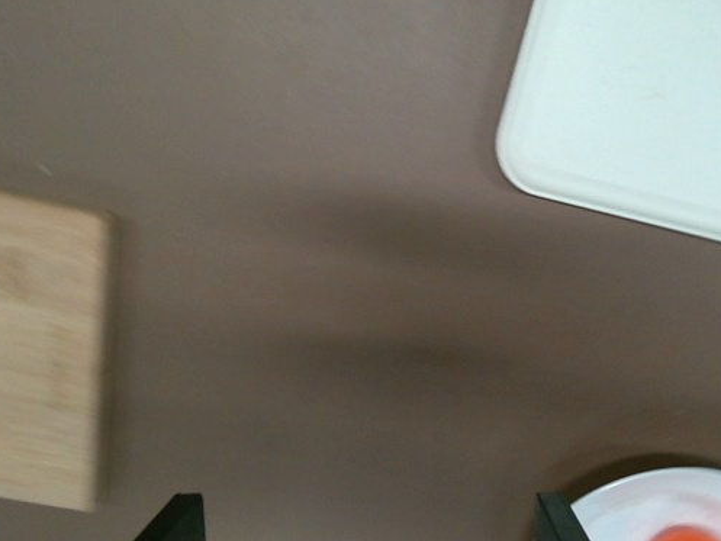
Along the viewing direction, how far away is the spot at column 386, row 416, in centimeters?
Answer: 42.6 centimeters.
Would you say the spot at column 376, row 65 sits under 30 centimeters away from the camera?
Answer: No.
More than 20 centimeters between the camera and the spot at column 415, row 396?
Answer: Yes.
